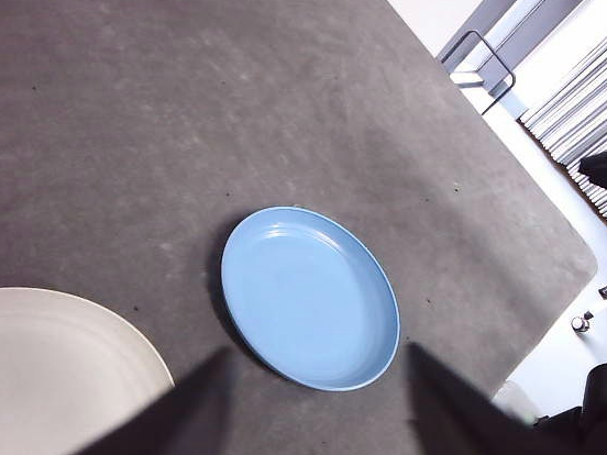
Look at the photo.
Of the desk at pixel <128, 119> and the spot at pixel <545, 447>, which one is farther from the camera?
The desk at pixel <128, 119>
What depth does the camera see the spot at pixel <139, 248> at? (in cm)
About 43.9 centimeters
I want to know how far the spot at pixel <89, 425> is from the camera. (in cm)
About 34.1 centimeters
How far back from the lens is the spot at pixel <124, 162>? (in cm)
About 48.6 centimeters
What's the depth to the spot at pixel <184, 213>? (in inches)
About 19.1 inches
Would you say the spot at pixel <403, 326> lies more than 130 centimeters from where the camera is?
No
